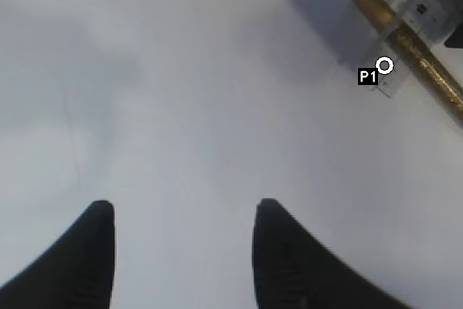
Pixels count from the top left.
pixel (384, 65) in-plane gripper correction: 12.4 centimeters to the right, then 0.2 centimeters up.
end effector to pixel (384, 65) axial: 16.5 centimeters.
